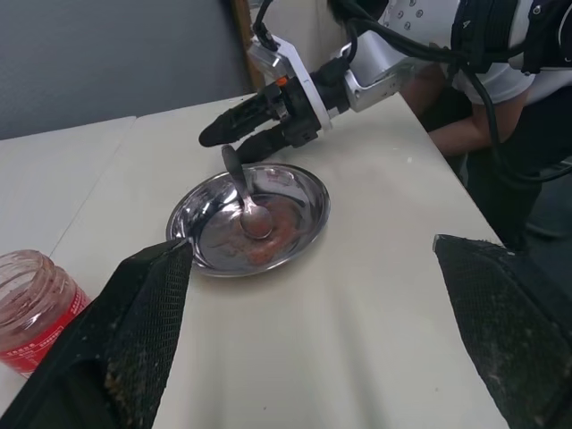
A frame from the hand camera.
I'm trying to figure out if the spot at (506,374) or the spot at (315,210) is closer to the camera. Which? the spot at (506,374)
what is distance between the spot at (299,290) and the spot at (506,374)
[m] Roughly is fine. 0.21m
Which one is closer to the lens, the spot at (210,12) or the spot at (291,373), in this image? the spot at (291,373)
The spot at (143,374) or the spot at (299,290), farther from camera? the spot at (299,290)
Compute the depth of the spot at (450,49) in camera coordinates. [m] Roughly is fine. 0.29m
If you measured straight from the spot at (210,12) to the spot at (315,210) with a ruler, what would you get? [m] Roughly is fine. 0.80m
